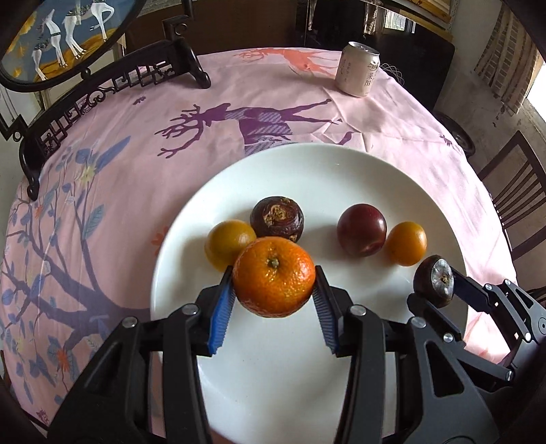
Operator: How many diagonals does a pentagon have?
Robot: A pentagon has five diagonals.
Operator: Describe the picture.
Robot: A black gripper holds an orange citrus fruit over a large white plate with other small round items, on a table covered by a pink cloth with plant and animal patterns.
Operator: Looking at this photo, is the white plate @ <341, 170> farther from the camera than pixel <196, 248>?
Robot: Yep
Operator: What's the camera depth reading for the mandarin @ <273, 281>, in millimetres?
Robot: ~94 mm
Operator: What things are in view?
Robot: An orange citrus fruit, several small round yellow, orange, red and dark brown items, a white plate, a patterned pink tablecloth, a can, chairs and black robot parts are in view.
